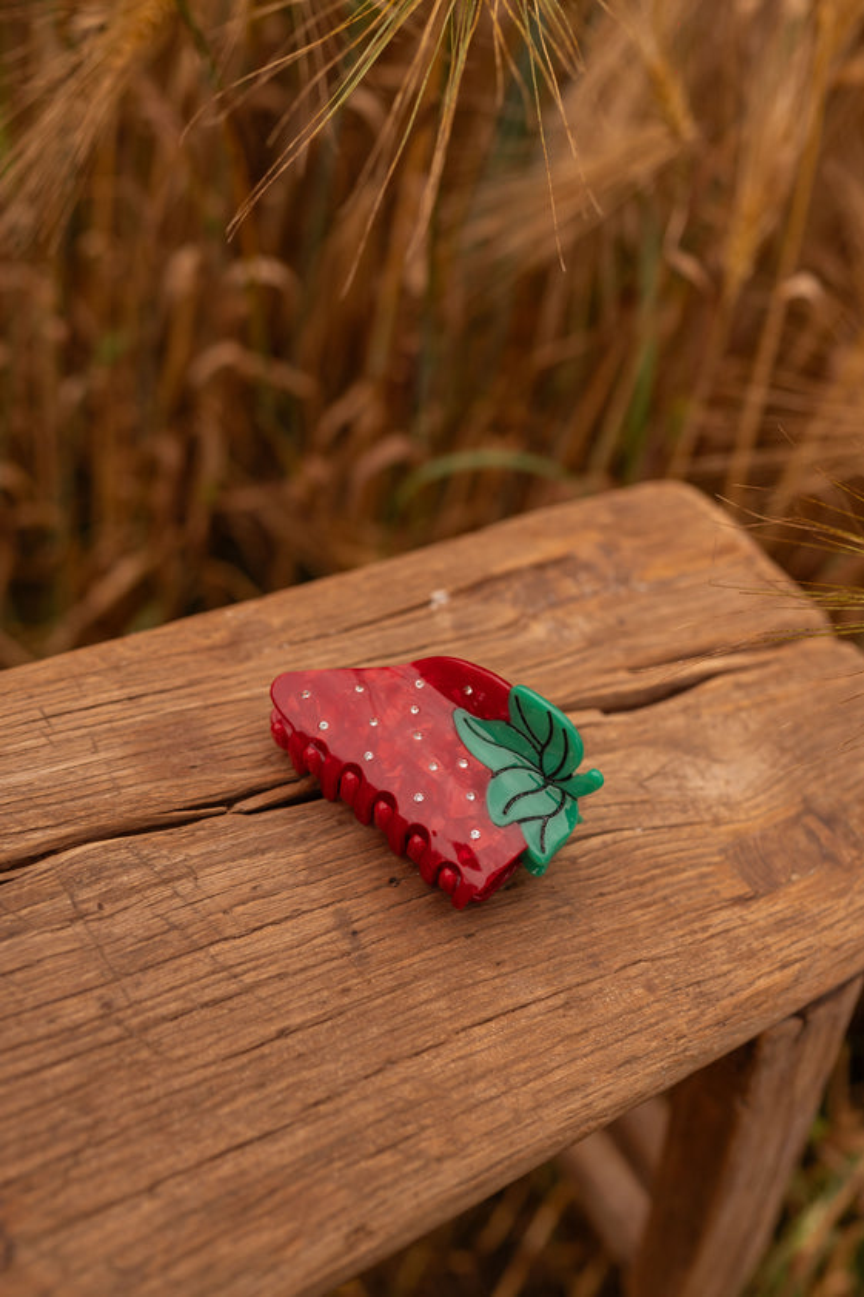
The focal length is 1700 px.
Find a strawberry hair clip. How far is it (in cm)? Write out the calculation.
Position in the image: (441, 766)
Edges: (271, 689), (579, 821)
Size in the image = √((579 - 271)² + (821 - 689)²) = 335 px
True size ≈ 7.8 cm
Distance from the camera = focal length × true size / size in the image = 1700 × 7.8 / 335 = 39.6 cm
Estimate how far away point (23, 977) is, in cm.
36.1
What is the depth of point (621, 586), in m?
0.482
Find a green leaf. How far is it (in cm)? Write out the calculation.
Position in the image: (532, 770)
Edges: (510, 690), (556, 849)
Size in the image = √((556 - 510)² + (849 - 690)²) = 166 px
True size ≈ 3.8 cm
Distance from the camera = focal length × true size / size in the image = 1700 × 3.8 / 166 = 38.9 cm
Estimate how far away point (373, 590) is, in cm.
46.6
